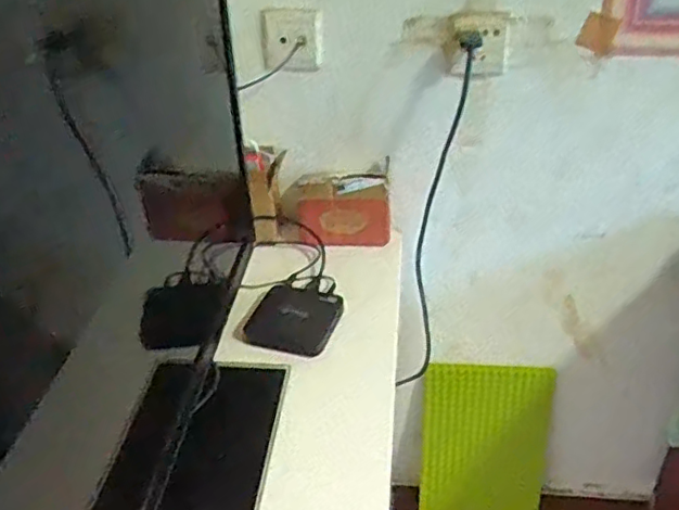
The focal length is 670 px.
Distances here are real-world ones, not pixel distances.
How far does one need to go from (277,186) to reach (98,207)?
26.9 centimetres

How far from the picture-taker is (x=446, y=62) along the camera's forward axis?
89.8cm

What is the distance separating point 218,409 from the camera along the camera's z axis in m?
0.719

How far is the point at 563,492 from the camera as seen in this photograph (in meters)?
1.258

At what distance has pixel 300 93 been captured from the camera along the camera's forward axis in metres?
0.977

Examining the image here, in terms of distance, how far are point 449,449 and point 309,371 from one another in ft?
1.991

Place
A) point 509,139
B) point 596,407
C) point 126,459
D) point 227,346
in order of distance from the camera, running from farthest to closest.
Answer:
point 596,407, point 509,139, point 227,346, point 126,459

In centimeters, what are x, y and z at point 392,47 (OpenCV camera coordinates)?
(7.5, -29.5, 95.2)

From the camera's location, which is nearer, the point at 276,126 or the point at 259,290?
the point at 259,290

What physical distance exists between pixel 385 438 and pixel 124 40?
0.656 m

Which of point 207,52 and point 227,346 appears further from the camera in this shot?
point 207,52

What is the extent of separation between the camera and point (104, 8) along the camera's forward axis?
937mm

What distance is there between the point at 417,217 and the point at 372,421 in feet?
1.141

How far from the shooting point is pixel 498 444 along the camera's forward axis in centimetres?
124.5

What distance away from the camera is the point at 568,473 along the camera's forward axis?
130.5cm

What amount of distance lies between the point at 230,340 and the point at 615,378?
0.676 m

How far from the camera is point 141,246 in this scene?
100.8 centimetres

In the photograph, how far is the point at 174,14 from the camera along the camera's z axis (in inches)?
37.02

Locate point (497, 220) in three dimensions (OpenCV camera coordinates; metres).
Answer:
(0.261, -0.056, 1.106)

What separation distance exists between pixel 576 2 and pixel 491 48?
0.444ft

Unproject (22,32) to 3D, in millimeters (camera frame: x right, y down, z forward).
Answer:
(-450, -316, 949)

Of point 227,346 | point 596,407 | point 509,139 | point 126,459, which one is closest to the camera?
point 126,459

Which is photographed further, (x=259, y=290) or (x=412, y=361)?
(x=412, y=361)
